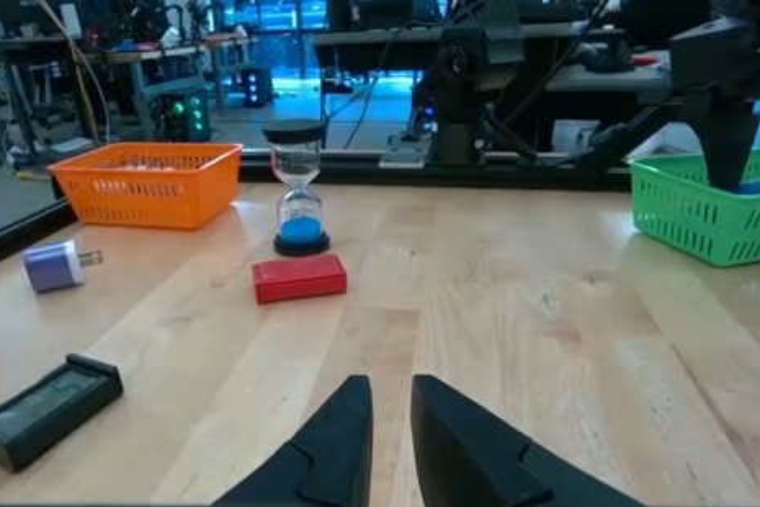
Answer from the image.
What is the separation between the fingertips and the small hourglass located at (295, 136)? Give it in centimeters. 30.4 centimeters, roughly.
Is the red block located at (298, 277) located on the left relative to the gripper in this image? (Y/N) Y
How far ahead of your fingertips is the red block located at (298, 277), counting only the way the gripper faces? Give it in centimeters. Still 23.8 centimeters.
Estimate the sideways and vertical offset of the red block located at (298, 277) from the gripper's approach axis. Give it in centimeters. Move 3.7 centimeters left and 5.0 centimeters down.
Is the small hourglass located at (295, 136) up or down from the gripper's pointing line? It's up.
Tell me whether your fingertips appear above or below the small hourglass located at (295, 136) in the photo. The fingertips appear below the small hourglass located at (295, 136) in the photo.
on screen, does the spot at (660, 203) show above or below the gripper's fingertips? The spot at (660, 203) appears above the gripper's fingertips in the picture.
